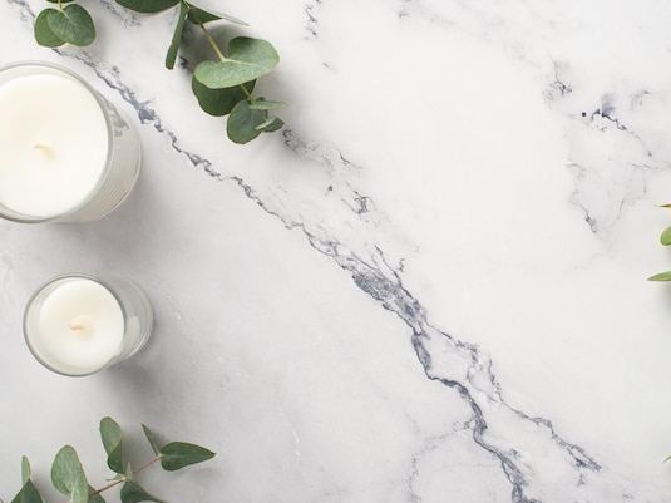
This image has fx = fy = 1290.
how wide the glass candle holder seen at column 87, row 322 is? Use cm.
I'd put it at 5.3 cm.
What is the true length of the green leaf seen at column 238, row 64, not its size in pixels? Use cm.
It comes to about 4.3 cm.
Could you work out the distance between the green leaf seen at column 238, row 64 and the glass candle holder seen at column 87, row 322? Use cm.
15.9 cm
